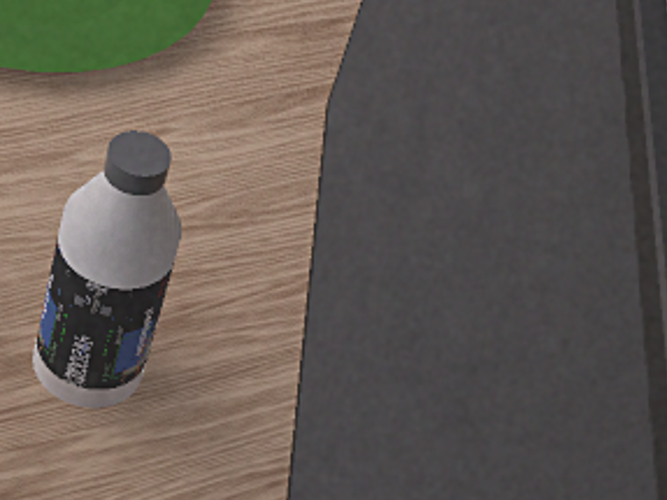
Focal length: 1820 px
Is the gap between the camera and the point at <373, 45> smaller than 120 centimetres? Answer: yep
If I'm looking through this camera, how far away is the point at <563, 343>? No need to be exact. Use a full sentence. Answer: The point at <563, 343> appears at a camera distance of 39 centimetres.
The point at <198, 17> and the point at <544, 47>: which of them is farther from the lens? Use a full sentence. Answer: Between the point at <198, 17> and the point at <544, 47>, the object deeper in the scene is the point at <198, 17>.
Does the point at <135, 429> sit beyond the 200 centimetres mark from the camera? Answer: nope
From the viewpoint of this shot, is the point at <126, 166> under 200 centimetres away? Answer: yep
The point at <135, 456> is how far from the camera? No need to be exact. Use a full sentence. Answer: The photo places the point at <135, 456> at a depth of 92 centimetres.
